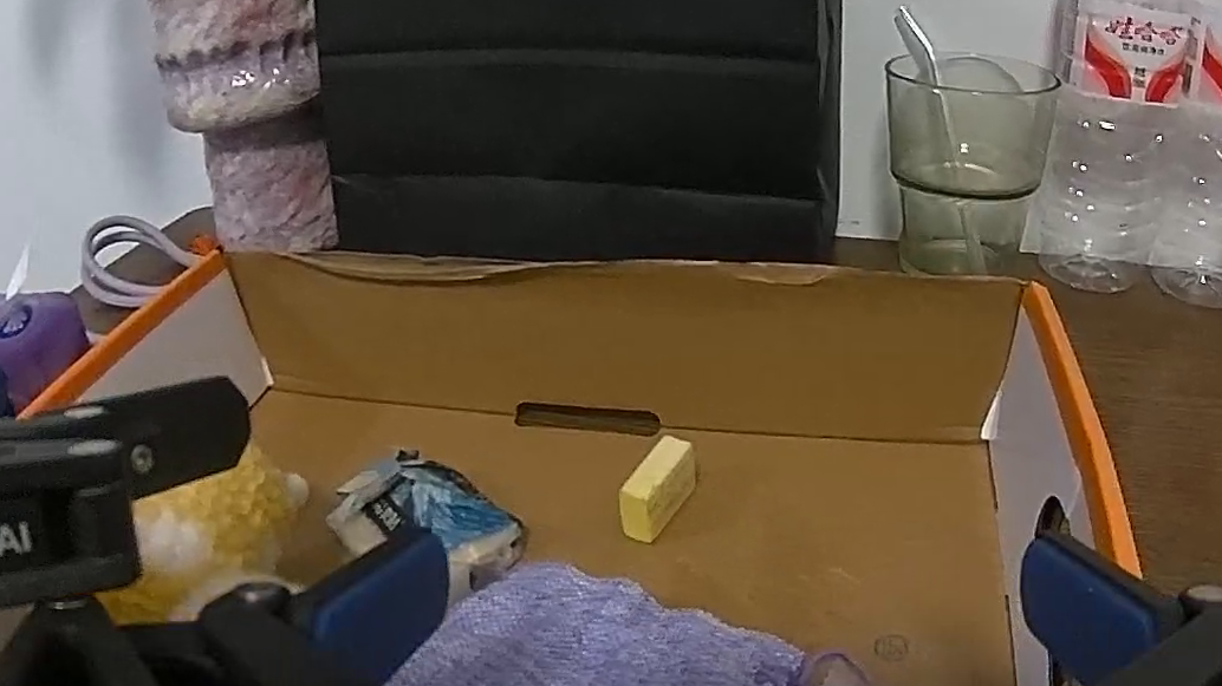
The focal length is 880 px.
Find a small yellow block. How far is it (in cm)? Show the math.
Pixel: (658, 488)
Edges: (624, 532), (691, 445)
Apparent size = sqrt((691 - 624)**2 + (532 - 445)**2) = 110 px
Real size ~ 3.6 cm
Depth = focal length * real size / apparent size = 880 * 3.6 / 110 = 28.8 cm
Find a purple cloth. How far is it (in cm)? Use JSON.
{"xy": [559, 674], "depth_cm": 20.8}
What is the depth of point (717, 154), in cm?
37.5
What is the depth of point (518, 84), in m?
0.382
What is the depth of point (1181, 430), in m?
0.329
